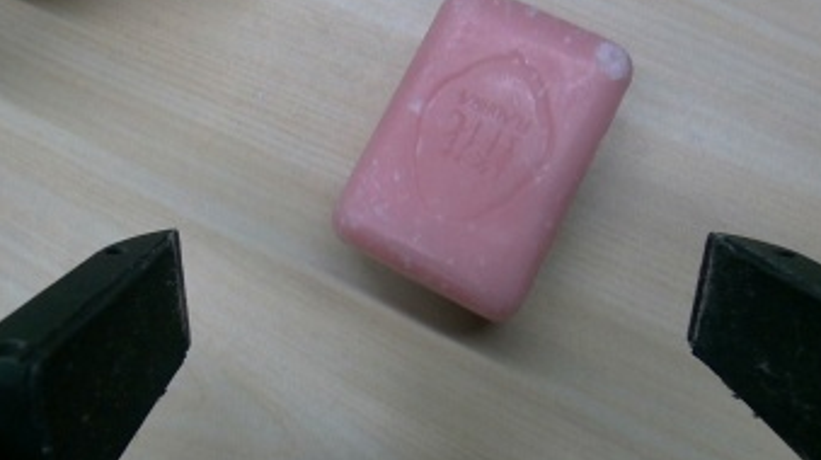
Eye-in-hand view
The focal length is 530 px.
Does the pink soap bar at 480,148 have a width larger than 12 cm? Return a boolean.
False
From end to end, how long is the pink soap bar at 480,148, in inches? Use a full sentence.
End to end, the pink soap bar at 480,148 spans about 2.9 in.
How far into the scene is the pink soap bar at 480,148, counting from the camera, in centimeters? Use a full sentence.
The depth of the pink soap bar at 480,148 is 12.7 cm.
